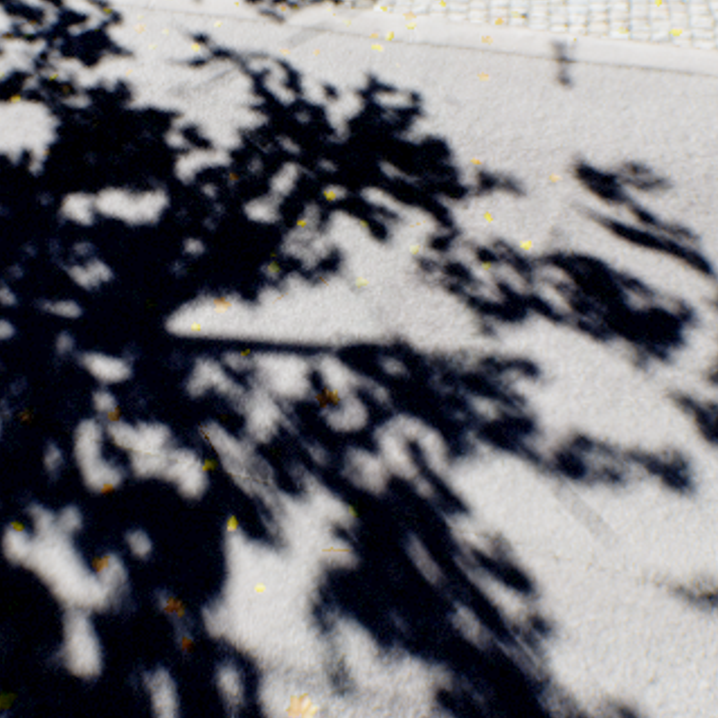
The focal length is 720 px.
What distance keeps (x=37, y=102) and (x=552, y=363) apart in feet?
15.5

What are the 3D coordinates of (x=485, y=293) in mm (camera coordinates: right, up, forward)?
(827, 473, 5181)

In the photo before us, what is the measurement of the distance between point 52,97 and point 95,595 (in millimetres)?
4303

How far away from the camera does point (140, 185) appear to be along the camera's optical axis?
543 cm

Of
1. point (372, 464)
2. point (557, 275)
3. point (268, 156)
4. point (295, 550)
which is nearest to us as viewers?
point (295, 550)

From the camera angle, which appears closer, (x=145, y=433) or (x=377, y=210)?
(x=145, y=433)

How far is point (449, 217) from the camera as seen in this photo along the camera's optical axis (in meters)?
5.51

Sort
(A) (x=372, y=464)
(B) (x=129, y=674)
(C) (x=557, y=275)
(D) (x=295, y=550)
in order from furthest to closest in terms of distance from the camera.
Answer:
(C) (x=557, y=275), (A) (x=372, y=464), (D) (x=295, y=550), (B) (x=129, y=674)

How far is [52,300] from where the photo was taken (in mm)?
4831

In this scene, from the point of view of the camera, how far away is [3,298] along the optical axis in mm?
4802

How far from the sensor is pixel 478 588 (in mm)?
4201

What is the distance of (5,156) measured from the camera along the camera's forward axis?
548cm

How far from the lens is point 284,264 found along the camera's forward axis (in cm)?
516

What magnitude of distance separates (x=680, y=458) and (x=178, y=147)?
415 cm

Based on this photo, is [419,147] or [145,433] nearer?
[145,433]

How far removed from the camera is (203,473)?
14.2ft

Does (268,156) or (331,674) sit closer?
(331,674)

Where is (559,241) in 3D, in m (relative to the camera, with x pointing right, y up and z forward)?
(1.39, 0.87, 5.46)

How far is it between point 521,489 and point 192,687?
83.4 inches

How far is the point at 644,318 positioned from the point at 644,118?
201 cm

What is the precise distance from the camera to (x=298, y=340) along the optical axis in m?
4.86

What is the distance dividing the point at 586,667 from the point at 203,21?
5982mm

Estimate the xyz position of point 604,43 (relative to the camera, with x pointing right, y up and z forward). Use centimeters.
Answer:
(214, 284, 666)
